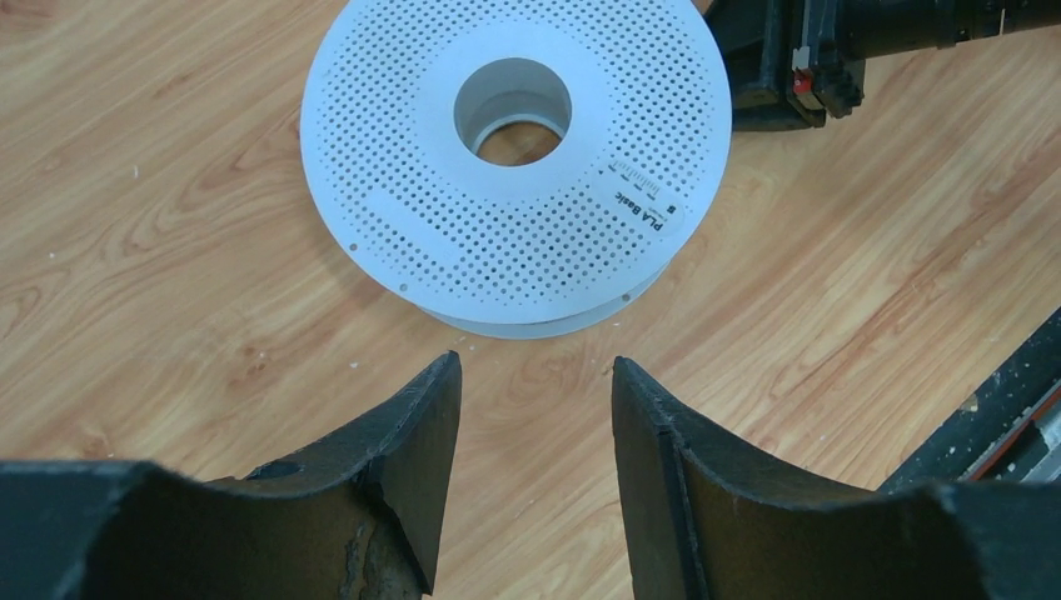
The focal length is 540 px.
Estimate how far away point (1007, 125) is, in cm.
33.6
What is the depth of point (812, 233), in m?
0.319
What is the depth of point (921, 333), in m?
0.310
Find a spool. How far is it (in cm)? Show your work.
Location: (521, 249)
Endpoints: (305, 169), (723, 169)
Span in pixels = 723 - 305 = 418 px
Physical span ≈ 18.8 cm
Depth = focal length * physical span / span in pixels = 540 * 18.8 / 418 = 24.3 cm
